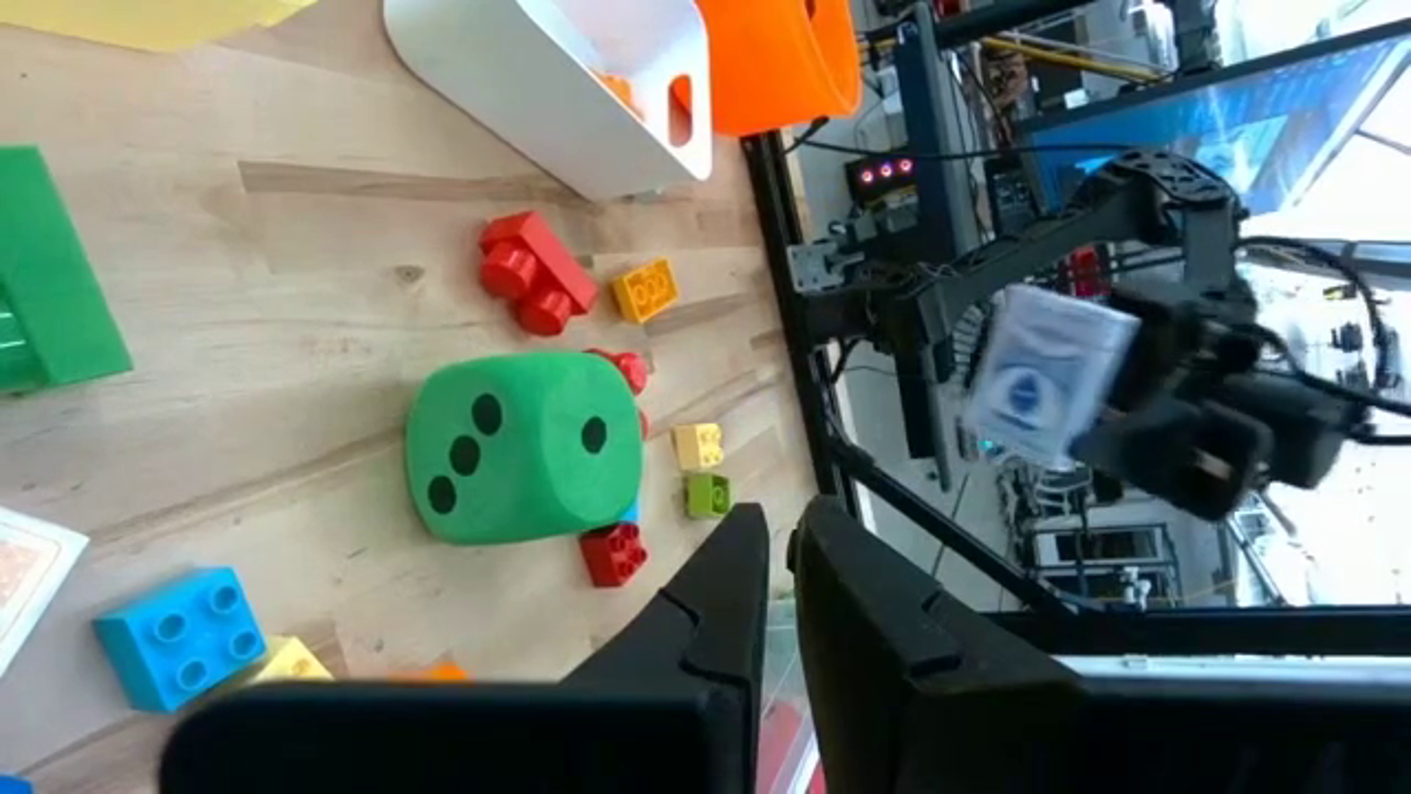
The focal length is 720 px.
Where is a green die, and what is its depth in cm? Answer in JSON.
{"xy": [521, 426], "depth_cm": 28.6}
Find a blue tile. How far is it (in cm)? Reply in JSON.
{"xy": [179, 638], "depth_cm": 21.3}
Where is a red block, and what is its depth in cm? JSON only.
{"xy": [532, 274], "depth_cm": 37.6}
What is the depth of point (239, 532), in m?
0.25
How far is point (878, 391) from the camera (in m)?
1.21
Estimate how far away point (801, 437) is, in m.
0.76
